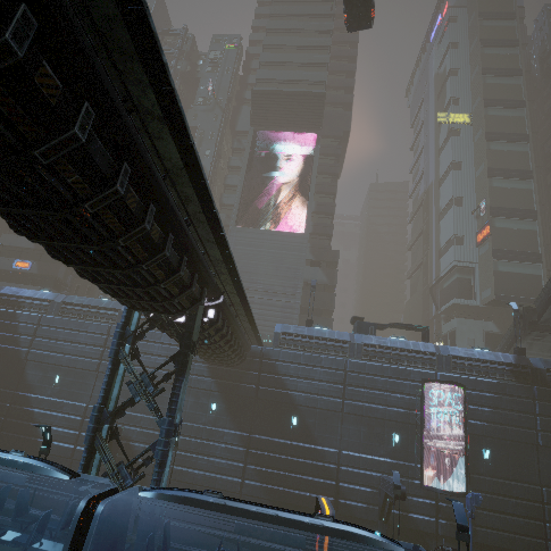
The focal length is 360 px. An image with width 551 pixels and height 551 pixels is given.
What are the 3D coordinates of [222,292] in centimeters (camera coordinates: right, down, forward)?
(-233, 74, 1532)

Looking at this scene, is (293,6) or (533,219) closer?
(533,219)

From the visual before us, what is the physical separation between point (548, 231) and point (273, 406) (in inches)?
1823

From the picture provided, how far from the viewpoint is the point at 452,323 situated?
156 feet

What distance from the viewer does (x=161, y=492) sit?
345 inches

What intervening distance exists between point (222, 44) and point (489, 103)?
40.1 m

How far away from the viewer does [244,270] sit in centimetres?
4066

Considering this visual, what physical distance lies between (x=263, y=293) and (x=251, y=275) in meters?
2.52

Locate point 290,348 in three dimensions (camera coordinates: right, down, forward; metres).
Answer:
(0.98, 5.38, 26.78)

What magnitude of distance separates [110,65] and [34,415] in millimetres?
27902

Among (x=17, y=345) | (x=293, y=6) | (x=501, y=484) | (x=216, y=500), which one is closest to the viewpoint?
(x=216, y=500)

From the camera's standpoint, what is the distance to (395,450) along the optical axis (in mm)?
23879

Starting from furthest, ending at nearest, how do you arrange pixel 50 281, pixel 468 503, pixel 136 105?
pixel 50 281 > pixel 468 503 > pixel 136 105

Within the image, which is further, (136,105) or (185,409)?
(185,409)

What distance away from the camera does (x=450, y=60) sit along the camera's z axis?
204ft

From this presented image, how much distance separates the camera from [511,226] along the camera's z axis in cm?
4815

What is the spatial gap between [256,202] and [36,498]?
177 feet

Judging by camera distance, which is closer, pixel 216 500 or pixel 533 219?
pixel 216 500

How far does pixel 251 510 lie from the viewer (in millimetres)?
8567

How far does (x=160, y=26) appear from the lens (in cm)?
5852

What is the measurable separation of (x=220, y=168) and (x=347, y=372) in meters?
43.7

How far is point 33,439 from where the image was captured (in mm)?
24372

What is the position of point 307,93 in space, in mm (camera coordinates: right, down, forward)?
(3690, -22313, 45856)
